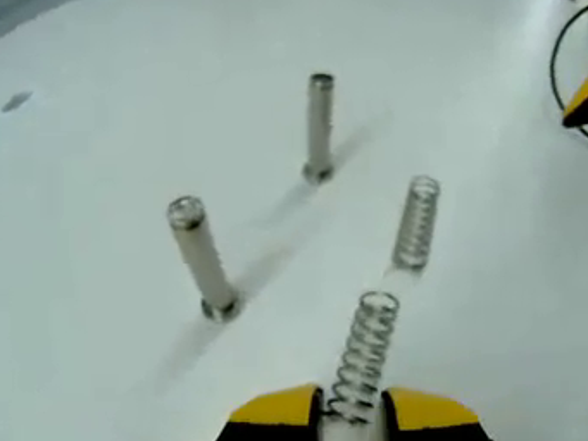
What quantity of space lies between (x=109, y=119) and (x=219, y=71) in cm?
10.3

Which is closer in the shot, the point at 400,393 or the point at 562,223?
the point at 400,393

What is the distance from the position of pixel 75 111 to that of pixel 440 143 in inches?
11.51

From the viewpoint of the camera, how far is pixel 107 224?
0.590ft

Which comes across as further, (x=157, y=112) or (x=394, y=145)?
(x=157, y=112)

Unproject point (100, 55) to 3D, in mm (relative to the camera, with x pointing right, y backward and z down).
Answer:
(-230, -351, -186)

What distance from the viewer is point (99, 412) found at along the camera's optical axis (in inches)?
4.55

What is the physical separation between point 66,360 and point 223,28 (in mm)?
376

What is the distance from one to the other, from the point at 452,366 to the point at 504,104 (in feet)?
0.777

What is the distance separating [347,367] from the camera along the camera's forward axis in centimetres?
12.8

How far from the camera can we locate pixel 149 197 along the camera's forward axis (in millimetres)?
192

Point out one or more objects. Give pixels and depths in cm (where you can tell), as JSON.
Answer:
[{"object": "white worktop", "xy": [31, 314]}, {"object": "small coiled steel spring", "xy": [366, 343], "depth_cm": 13.4}]

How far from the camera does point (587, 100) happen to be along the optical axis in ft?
0.459

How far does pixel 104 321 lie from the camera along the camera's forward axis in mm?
143

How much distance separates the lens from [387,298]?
0.147 meters

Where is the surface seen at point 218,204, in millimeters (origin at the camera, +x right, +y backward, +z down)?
(-39, -187, -8)

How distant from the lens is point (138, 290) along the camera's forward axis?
153 mm

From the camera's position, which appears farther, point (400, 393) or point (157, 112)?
point (157, 112)
